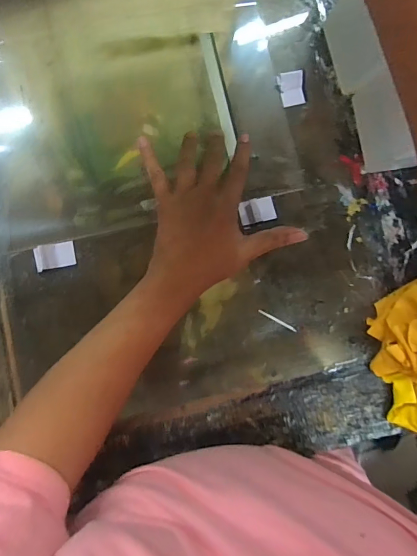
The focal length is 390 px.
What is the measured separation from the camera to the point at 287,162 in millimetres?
466

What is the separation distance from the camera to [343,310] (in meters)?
0.460

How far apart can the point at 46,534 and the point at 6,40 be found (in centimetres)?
48.4

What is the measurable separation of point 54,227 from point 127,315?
13.8cm

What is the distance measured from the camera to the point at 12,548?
0.847 ft

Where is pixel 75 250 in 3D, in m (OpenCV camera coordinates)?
(-0.147, -0.031, 0.415)

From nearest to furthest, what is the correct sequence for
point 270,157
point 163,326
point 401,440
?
point 163,326
point 270,157
point 401,440

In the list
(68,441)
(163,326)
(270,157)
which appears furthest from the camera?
(270,157)

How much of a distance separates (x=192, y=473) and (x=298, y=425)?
14.3 centimetres

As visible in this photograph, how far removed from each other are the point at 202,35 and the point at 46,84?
0.626 feet

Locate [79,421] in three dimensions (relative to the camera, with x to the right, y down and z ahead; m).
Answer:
(-0.110, 0.119, 0.333)

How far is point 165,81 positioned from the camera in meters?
1.026

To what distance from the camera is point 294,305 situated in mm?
452

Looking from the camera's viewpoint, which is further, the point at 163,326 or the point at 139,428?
the point at 139,428

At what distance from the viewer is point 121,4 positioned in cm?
41.9

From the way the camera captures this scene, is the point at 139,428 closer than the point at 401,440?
Yes

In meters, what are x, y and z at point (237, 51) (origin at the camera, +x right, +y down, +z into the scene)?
(0.036, -0.283, 0.463)

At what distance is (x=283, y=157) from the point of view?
469 millimetres

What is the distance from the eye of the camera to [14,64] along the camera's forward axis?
40.3 cm

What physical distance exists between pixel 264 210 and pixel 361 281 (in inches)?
5.34

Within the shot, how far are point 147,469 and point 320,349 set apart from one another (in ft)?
0.722

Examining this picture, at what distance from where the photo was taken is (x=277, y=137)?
468 mm

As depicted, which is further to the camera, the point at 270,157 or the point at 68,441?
the point at 270,157
